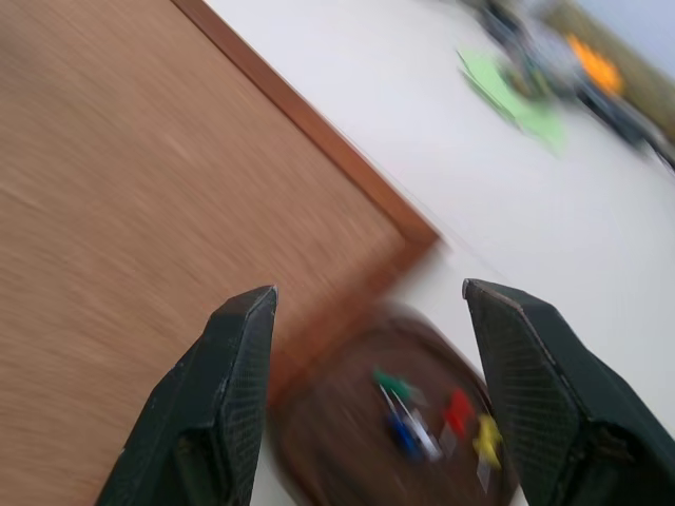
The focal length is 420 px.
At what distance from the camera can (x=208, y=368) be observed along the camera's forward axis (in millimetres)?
67

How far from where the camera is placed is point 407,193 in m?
0.247

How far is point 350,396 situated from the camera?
0.149 m

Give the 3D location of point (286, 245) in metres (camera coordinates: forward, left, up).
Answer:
(0.175, 0.019, 0.003)

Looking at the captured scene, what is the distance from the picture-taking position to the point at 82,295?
0.132m

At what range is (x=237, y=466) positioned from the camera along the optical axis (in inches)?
2.63

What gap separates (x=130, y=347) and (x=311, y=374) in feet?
0.197

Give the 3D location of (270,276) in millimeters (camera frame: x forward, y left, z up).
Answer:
(163, 24, -9)

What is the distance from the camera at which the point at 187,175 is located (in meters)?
0.176

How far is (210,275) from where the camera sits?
6.06 inches

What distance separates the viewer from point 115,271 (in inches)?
5.53

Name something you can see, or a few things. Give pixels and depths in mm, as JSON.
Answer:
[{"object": "tray", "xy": [349, 443], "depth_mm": 140}, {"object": "pushpins", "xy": [460, 412], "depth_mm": 163}]

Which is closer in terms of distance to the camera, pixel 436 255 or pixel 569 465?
pixel 569 465

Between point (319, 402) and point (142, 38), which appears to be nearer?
point (319, 402)

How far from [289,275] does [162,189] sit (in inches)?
2.43

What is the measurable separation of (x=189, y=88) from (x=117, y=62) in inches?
1.36

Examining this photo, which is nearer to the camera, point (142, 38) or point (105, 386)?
point (105, 386)

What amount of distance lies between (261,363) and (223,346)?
0.016m
